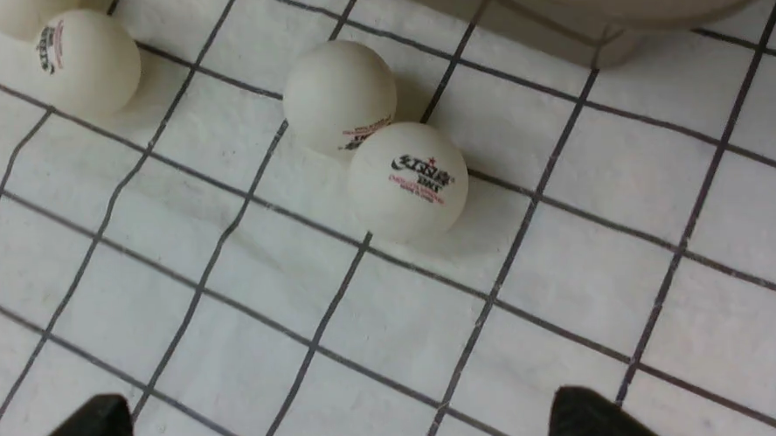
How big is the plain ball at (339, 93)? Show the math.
Actual size ≈ 3.9 cm
Opposite edges: (294, 133), (381, 58)
Apparent size = √((381 − 294)² + (133 − 58)²) = 115 px
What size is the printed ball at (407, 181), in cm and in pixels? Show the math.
Actual size ≈ 3.8 cm
Opposite edges: (349, 192), (467, 170)
Apparent size = √((467 − 349)² + (192 − 170)²) = 120 px
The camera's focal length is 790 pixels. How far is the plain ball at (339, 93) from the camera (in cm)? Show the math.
Depth = focal length × actual size ÷ apparent size = 790 × 3.9 ÷ 115 = 26.8 cm
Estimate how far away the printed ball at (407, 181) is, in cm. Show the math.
Depth = focal length × actual size ÷ apparent size = 790 × 3.8 ÷ 120 = 25.0 cm
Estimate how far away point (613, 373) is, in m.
0.25
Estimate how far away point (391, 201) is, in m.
0.25
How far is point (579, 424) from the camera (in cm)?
10.3
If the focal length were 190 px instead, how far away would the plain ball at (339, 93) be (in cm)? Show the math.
Depth = focal length × actual size ÷ apparent size = 190 × 3.9 ÷ 115 = 6.4 cm
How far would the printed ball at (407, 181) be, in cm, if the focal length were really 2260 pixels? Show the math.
Depth = focal length × actual size ÷ apparent size = 2260 × 3.8 ÷ 120 = 71.6 cm
